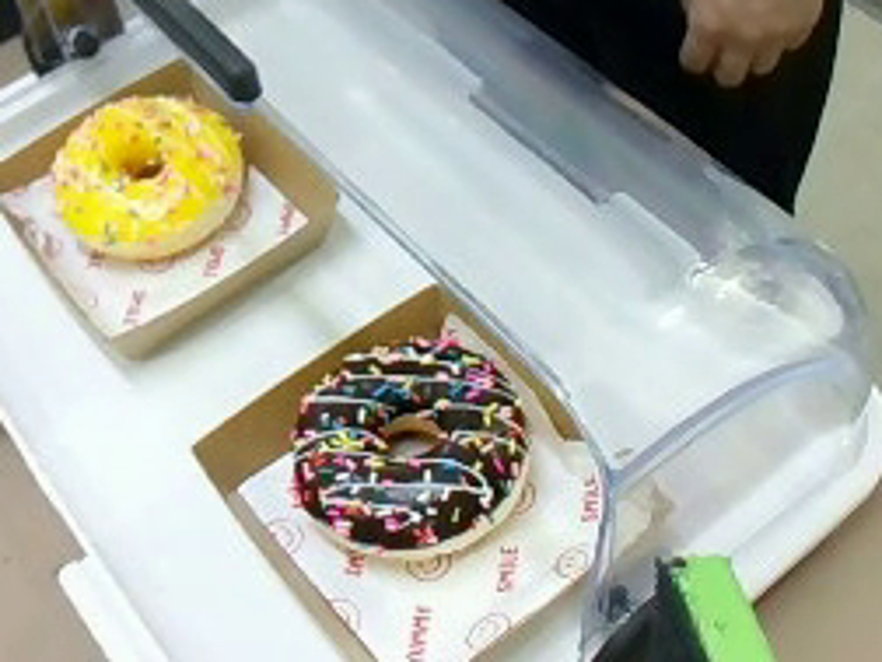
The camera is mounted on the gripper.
Once the picture is rotated 180 degrees, which would have the larger top-origin y pixel value, the sprinkled donut @ (411, 453) or the yellow donut @ (148, 173)?
Answer:
the yellow donut
Which way does the sprinkled donut @ (411, 453) slide in the picture if it's pulled away from the yellow donut @ (148, 173), left or right?
Answer:
right
If a level laser beam moves upward across the image from its bottom, which of the yellow donut @ (148, 173) or the sprinkled donut @ (411, 453) does it cross first?
Answer:
the sprinkled donut
Would moving the yellow donut @ (148, 173) a bit to the left, as the camera sees it, bring it sideways closer to the sprinkled donut @ (411, 453)?
Answer:
no
